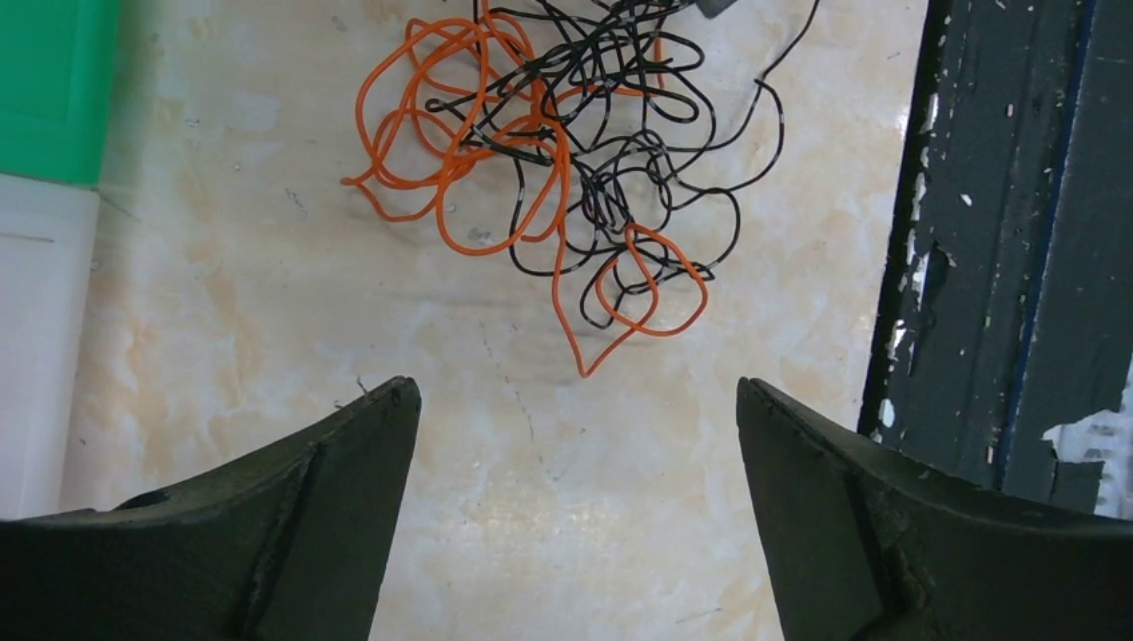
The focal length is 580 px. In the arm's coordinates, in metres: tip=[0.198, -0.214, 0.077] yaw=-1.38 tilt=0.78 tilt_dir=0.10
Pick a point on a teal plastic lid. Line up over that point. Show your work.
Teal plastic lid: at (56, 32)
Spot straight below the gripper: (559, 354)
Gap right in the image ≈ -0.133 m
Gap up in the image ≈ 0.093 m
Image right, in the arm's axes = (cos(yaw), sin(yaw)) = (cos(-1.38), sin(-1.38)) = (0.190, -0.982)
Image up, in the arm's axes = (-sin(yaw), cos(yaw)) = (0.982, 0.190)
Move = gap right × image right + gap up × image up = -0.133 × (0.190, -0.982) + 0.093 × (0.982, 0.190) = (0.066, 0.148) m
New position = tip + move = (0.198, -0.214) + (0.066, 0.148) = (0.264, -0.066) m
Length of the move = √(0.066² + 0.148²) = 0.162 m
Already lined up (within 0.02 m)? 0.162 ≥ 0.02, so no
